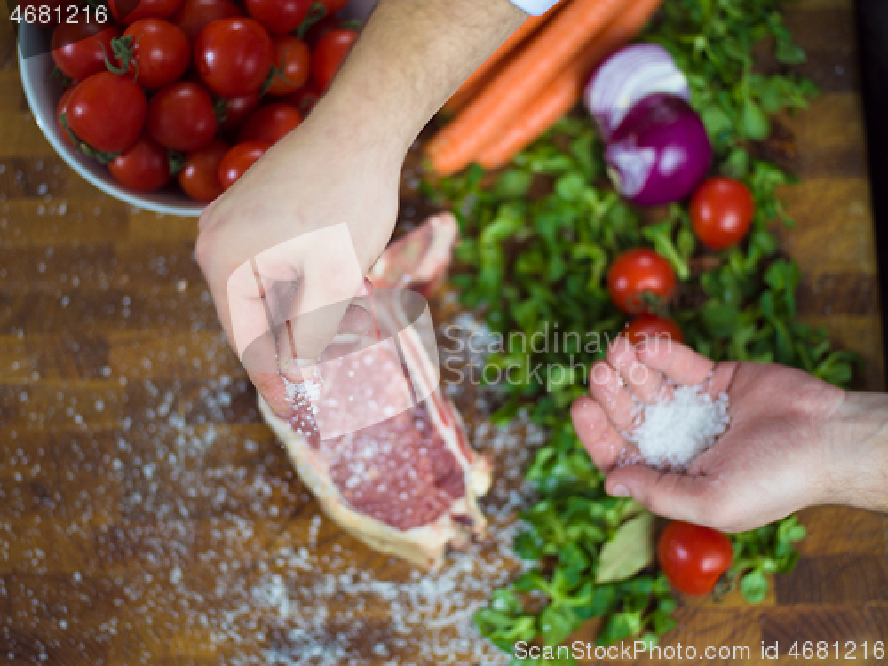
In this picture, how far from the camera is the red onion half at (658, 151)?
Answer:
roughly 64.4 cm
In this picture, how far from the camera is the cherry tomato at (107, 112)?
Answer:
roughly 54.4 cm
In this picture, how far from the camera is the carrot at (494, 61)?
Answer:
roughly 70.6 cm
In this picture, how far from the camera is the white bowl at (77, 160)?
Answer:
roughly 56.8 cm
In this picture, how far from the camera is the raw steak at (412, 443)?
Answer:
roughly 63.7 cm
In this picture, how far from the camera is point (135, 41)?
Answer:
roughly 54.7 cm
